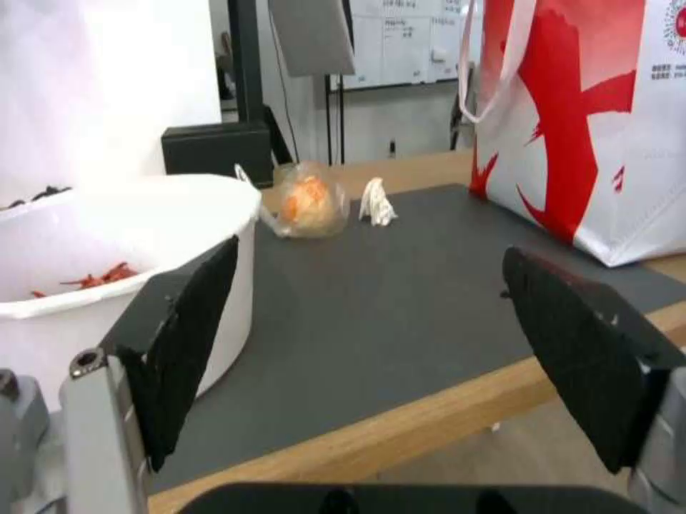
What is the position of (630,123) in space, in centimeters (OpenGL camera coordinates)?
(30.2, 10.3, -35.8)

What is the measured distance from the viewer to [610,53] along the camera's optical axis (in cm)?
35.4

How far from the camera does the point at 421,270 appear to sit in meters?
0.41

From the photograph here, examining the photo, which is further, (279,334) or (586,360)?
(279,334)

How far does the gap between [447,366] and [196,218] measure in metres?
0.27

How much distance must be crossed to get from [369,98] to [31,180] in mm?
3117

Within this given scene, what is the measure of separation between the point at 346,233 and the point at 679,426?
438mm

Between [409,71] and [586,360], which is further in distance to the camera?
[409,71]

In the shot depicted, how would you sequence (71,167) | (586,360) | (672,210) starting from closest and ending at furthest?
(586,360)
(672,210)
(71,167)

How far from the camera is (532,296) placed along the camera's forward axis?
0.11 m

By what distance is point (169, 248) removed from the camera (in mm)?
371

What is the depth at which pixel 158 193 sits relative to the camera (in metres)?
0.37

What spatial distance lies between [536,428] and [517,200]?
102.0 centimetres

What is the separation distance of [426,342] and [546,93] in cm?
27.9

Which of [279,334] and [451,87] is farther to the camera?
[451,87]

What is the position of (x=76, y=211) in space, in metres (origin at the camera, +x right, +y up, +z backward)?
(-0.261, 0.032, -0.339)

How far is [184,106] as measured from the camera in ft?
2.44

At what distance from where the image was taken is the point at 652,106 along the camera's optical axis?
35.4 cm

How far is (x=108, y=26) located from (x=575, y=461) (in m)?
1.57

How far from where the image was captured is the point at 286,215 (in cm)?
47.1

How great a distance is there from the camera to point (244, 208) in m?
0.33

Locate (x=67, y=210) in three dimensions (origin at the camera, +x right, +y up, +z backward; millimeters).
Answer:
(-265, 32, -334)

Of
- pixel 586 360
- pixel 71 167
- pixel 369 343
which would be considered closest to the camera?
pixel 586 360
